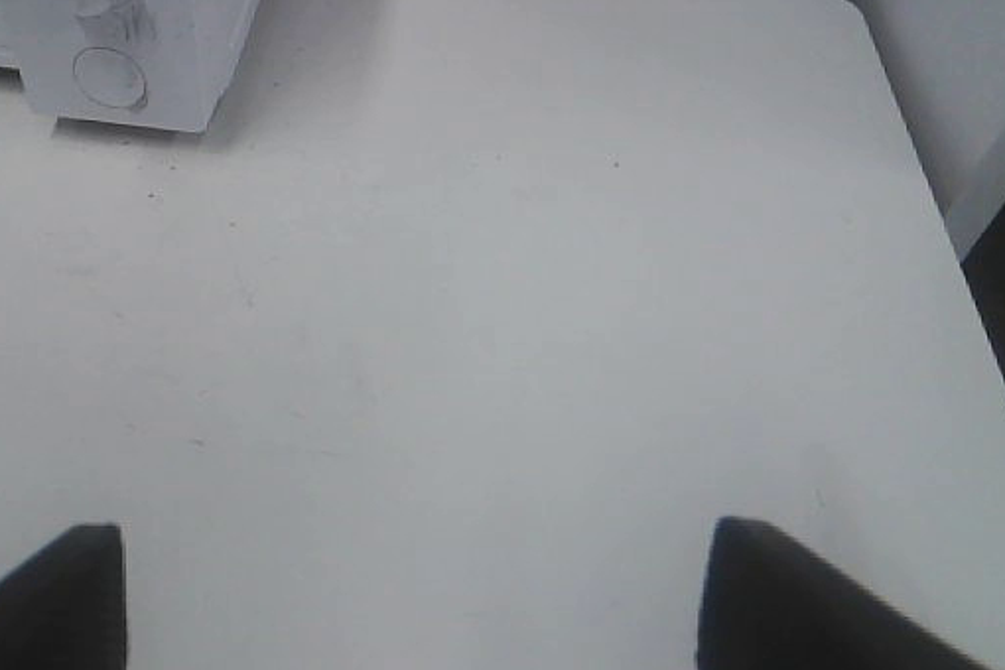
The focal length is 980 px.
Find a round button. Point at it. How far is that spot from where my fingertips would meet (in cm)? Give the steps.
Where the fingertips would meet: pixel (416, 591), depth ≈ 12.0 cm
Round button: pixel (107, 73), depth ≈ 49.0 cm
Ahead = object depth - fingertip depth = 49.0 - 12.0 = 37.0 cm
Right of the fingertips ≈ -15.2 cm
Down from the fingertips ≈ -16.1 cm
Total distance = sqrt(ahead^2 + right^2 + down^2) = sqrt(37.0^2 + (-15.2)^2 + (-16.1)^2) = 43.1 cm
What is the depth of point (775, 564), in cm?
10.3
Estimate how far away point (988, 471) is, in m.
0.425
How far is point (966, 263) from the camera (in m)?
0.588
